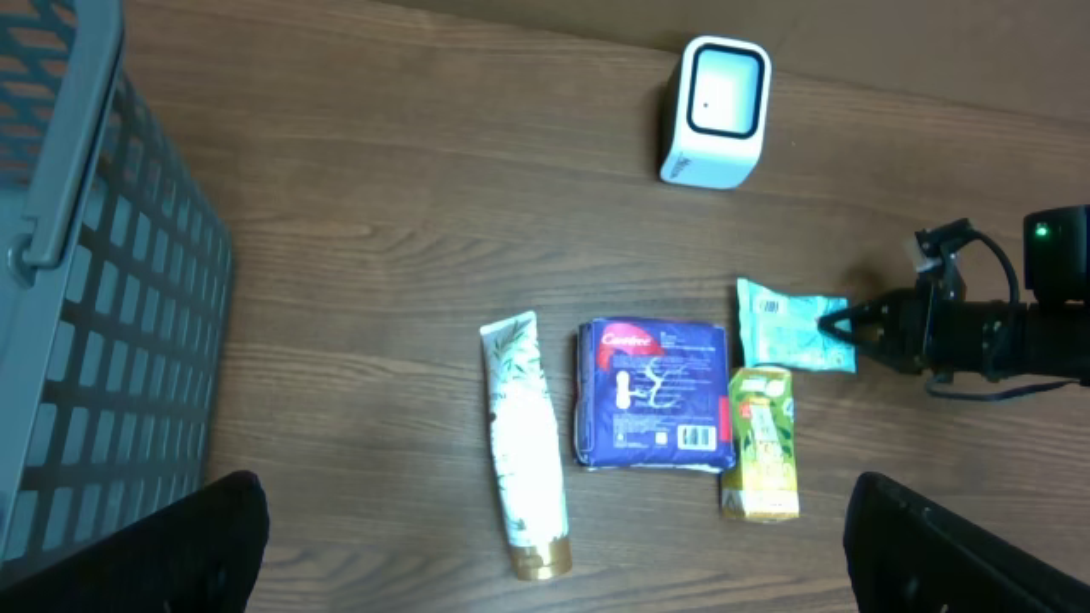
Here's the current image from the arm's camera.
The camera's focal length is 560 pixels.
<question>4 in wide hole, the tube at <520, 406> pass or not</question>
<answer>Yes.</answer>
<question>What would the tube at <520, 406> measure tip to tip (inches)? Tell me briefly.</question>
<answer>Roughly 8.2 in at its longest.</answer>
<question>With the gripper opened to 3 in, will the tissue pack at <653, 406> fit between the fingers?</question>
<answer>No.</answer>
